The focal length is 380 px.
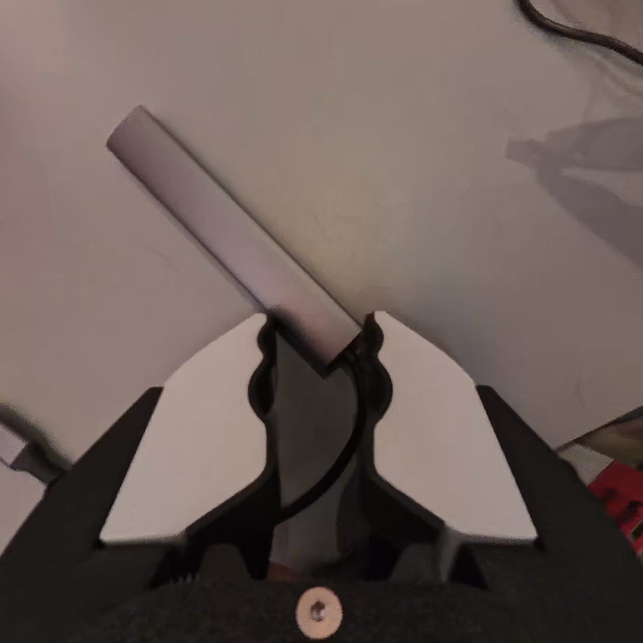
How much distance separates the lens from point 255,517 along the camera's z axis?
0.07 meters

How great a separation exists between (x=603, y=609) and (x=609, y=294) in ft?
0.43

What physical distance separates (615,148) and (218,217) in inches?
6.28

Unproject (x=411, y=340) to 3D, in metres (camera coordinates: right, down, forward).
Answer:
(0.026, 0.006, 0.110)

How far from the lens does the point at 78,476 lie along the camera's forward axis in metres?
0.07

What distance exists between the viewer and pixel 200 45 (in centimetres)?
16.8

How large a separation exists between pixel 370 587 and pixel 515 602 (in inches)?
0.82

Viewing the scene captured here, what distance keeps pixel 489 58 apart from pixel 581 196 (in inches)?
2.69

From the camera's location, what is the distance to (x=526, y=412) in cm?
14.0

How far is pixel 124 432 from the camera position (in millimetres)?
79

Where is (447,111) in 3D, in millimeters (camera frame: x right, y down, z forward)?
(51, -84, 161)

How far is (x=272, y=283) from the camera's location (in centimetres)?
14.2

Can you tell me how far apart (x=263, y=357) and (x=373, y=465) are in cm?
4.4

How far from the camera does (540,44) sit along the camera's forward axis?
165mm

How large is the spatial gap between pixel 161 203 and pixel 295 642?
15.3cm

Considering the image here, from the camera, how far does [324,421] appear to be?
0.14m

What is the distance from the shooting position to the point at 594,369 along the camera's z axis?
0.14 metres

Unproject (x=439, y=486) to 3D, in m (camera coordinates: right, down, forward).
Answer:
(0.021, 0.030, 0.067)
